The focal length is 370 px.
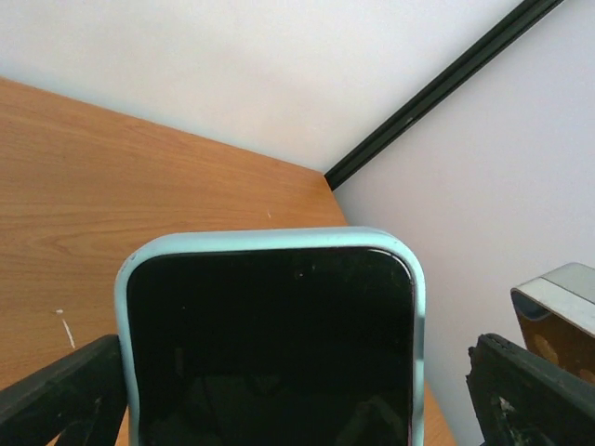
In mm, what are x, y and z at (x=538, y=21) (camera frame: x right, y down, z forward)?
(379, -314, 558)

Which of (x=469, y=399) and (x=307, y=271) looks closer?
(x=307, y=271)

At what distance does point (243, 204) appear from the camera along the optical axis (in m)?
0.51

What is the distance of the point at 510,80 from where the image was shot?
1.893ft

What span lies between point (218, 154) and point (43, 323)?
337 millimetres

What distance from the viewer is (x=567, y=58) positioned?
52.8 centimetres

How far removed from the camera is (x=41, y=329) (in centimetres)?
26.6

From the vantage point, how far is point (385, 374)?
0.09m

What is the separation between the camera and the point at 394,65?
1.881 feet

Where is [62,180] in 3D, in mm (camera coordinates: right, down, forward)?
(-223, -42, 347)

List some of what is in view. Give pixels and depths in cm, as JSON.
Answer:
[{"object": "dark-screened phone", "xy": [271, 345], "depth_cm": 8.9}, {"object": "light blue case", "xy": [271, 240], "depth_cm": 8.6}]

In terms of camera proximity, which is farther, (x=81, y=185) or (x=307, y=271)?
(x=81, y=185)

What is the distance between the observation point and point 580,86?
51.5 centimetres

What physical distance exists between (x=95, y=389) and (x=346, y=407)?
6.0 cm

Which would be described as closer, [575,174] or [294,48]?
[294,48]

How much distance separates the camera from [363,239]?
0.286 ft

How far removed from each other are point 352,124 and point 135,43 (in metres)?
0.39

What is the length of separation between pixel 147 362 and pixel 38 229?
0.29m
